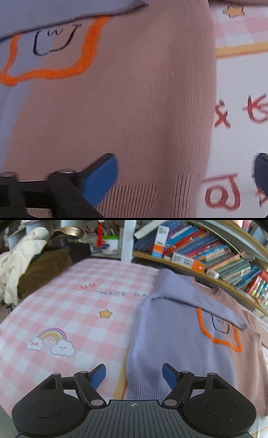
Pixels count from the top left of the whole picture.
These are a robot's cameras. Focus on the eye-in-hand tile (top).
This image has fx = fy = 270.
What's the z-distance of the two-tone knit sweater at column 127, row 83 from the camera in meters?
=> 0.231 metres
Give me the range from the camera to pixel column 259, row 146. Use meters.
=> 0.174 metres
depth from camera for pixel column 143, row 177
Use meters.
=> 0.178 metres
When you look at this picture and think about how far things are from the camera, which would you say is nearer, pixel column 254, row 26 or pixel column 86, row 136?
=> pixel column 86, row 136
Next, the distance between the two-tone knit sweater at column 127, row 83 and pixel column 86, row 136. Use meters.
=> 0.058 metres
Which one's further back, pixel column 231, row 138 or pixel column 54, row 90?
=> pixel column 54, row 90
